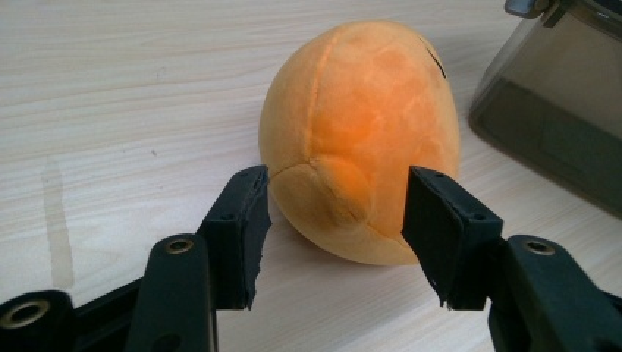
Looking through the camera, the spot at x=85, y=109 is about 22.9 centimetres away.
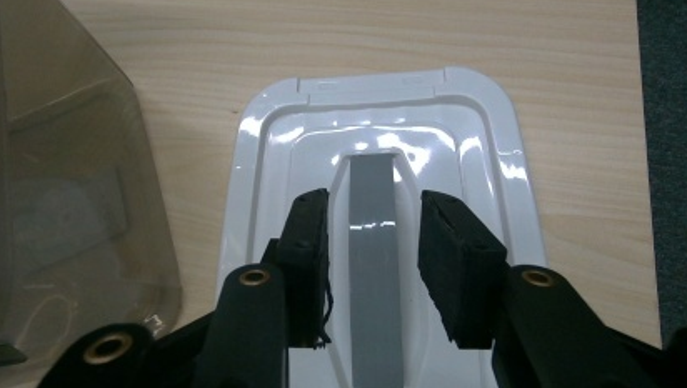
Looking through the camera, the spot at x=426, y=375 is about 17.3 centimetres away.
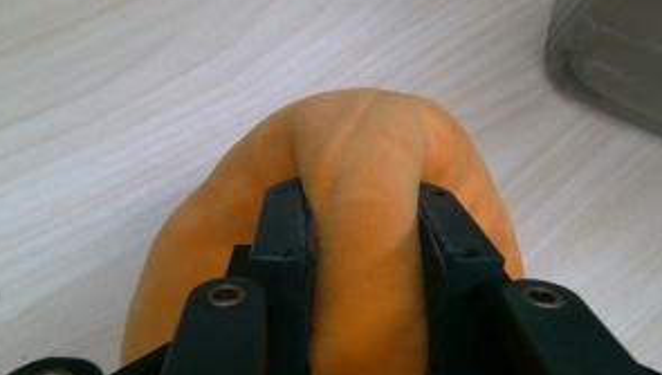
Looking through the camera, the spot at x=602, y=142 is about 26.1 centimetres away.
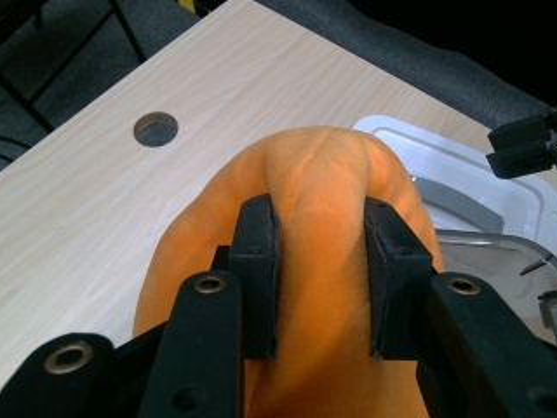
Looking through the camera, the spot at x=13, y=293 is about 33.8 centimetres away.
